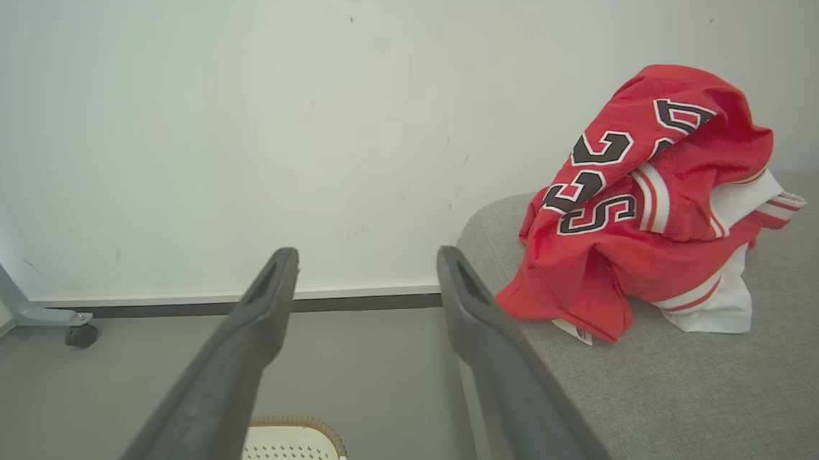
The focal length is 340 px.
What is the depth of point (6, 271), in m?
0.776
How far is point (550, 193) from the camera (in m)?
0.286
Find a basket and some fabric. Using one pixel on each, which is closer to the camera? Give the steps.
Basket: pixel (295, 447), depth ≈ 47.1 cm
Fabric: pixel (642, 223), depth ≈ 26.1 cm
Comparison: 26.1 < 47.1
Answer: fabric
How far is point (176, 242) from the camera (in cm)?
76.1
